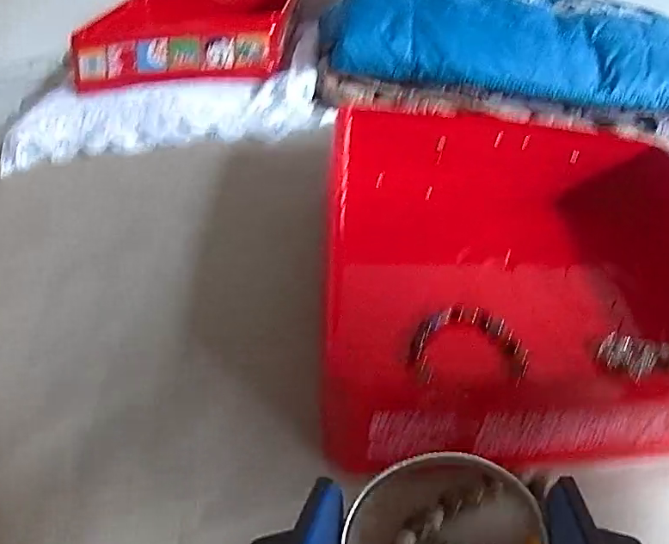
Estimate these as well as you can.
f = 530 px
### Estimate the distance between the camera and the spot at 169,296.
In this image, the depth of the spot at 169,296 is roughly 305 mm.

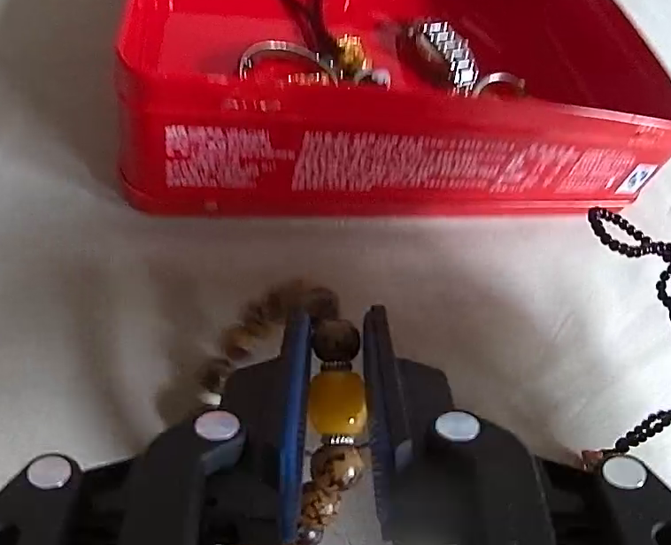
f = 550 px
### Estimate the distance between the camera and the spot at 339,291.
In this image, the depth of the spot at 339,291 is roughly 198 mm.

